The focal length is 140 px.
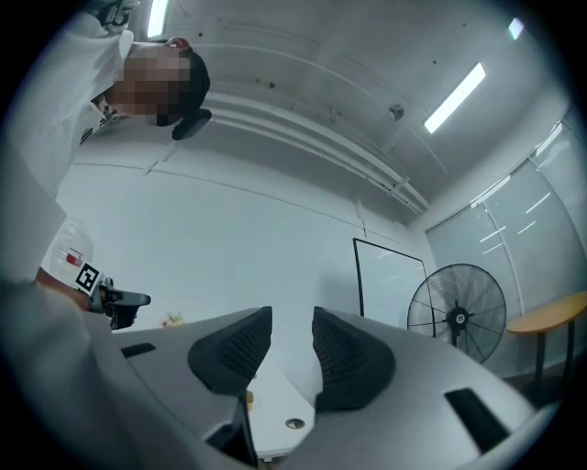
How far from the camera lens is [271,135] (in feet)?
4.147

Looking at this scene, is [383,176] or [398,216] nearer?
[383,176]

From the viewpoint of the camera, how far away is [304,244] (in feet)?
3.903

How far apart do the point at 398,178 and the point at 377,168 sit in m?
0.351

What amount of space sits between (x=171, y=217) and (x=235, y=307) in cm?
82.5

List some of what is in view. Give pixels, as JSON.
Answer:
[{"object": "pedestal fan", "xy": [457, 318]}]

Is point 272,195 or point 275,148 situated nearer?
point 272,195

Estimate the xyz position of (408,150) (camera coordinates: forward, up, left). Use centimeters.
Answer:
(186.1, 153.8, -206.9)

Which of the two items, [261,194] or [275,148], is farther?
[275,148]

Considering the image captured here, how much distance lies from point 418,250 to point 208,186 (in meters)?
3.107

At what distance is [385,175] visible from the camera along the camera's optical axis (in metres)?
1.604

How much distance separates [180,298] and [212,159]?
137.5cm

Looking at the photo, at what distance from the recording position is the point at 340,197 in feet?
5.811

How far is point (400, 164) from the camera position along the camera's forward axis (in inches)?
80.37

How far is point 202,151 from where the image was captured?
4.137 ft

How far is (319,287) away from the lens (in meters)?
1.050

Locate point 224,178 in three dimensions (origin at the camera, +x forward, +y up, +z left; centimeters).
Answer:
(119.8, 53.9, 69.5)

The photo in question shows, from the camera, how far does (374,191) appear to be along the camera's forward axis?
93.44 inches
